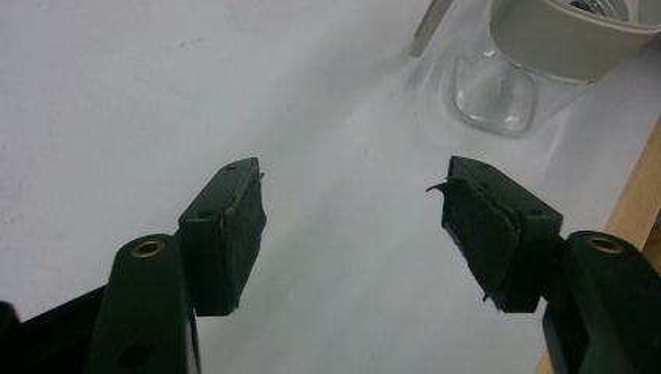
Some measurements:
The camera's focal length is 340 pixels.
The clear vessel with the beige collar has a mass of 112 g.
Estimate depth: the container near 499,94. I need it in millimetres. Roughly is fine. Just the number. 271
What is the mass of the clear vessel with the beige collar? The vessel has a mass of 112 g.
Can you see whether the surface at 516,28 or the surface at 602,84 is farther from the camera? surface at 602,84
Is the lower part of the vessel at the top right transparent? Yes, it is transparent.
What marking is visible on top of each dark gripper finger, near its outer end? A brass-coloured ring
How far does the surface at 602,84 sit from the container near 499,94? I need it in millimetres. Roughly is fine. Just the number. 96
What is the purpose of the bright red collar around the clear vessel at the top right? The collar is beige, not red.
